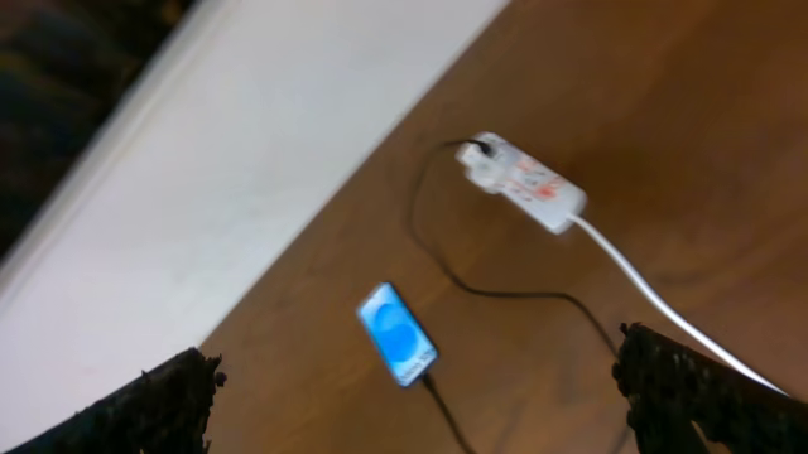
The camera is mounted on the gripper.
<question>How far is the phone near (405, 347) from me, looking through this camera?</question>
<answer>It's roughly 60.1 centimeters from the lens.</answer>
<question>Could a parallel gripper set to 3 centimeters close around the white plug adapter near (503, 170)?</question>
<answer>No.</answer>
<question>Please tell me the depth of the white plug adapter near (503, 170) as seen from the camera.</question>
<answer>I'd estimate 56.6 centimeters.</answer>
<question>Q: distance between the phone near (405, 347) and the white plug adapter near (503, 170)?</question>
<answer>Somewhere around 29.0 centimeters.</answer>
